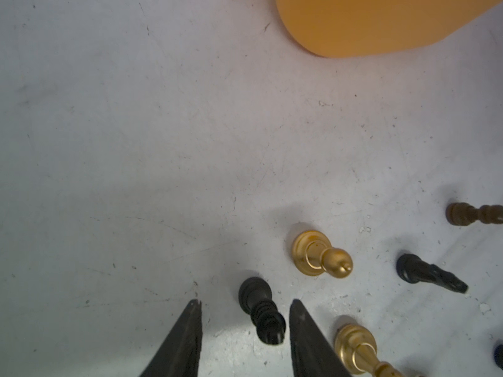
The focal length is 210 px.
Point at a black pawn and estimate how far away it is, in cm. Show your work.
Position in the image: (258, 305)
Opposite edges: (247, 279), (276, 344)
Span in the image = sqrt((276 - 247)^2 + (344 - 279)^2) = 71 px
Actual span: about 3.7 cm
Distance = focal length * actual span / span in the image = 210 * 3.7 / 71 = 10.9 cm
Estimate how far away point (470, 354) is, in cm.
14.4
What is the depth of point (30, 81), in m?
0.116
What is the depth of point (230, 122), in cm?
13.1
